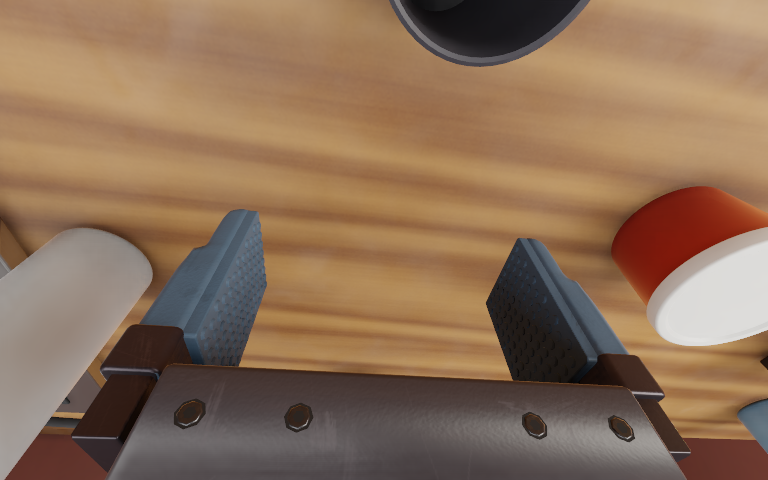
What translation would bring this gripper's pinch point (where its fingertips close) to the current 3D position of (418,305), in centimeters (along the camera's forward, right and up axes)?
(13.5, 2.7, -4.4)

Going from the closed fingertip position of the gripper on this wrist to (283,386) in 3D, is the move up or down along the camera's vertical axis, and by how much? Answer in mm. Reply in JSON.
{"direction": "down", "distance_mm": 18}

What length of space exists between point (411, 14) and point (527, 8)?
0.03 m

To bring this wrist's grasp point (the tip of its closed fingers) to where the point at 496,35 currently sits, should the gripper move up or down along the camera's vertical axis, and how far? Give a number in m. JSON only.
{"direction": "up", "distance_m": 0.066}

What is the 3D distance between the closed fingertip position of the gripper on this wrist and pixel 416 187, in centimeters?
8.1

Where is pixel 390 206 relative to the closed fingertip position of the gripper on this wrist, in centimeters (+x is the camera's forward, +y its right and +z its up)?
(7.5, 0.3, 3.0)

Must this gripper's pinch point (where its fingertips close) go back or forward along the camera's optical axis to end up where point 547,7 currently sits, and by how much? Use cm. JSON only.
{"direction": "back", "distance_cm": 4.7}

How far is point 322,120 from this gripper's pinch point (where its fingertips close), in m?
0.09

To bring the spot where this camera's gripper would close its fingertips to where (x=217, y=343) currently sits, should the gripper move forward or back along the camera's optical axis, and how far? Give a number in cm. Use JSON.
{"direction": "back", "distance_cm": 4.5}

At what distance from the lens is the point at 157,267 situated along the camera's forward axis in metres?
0.23

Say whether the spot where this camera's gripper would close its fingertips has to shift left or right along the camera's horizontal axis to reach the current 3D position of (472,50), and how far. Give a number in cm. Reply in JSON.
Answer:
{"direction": "right", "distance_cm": 2.2}

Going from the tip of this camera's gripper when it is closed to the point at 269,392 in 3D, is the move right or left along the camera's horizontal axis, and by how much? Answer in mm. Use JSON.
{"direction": "left", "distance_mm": 22}

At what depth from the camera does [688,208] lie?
0.623ft

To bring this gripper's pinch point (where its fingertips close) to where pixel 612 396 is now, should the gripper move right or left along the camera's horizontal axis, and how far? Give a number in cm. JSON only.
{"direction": "right", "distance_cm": 4.7}

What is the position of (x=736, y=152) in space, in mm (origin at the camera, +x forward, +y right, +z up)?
(190, 205, 51)

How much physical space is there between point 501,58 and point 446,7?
77 millimetres

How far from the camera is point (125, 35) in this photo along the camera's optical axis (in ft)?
0.48

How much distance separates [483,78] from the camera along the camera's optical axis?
162mm

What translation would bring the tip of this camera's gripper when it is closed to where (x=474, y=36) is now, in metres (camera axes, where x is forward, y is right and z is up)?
(-0.034, 0.026, 0.069)
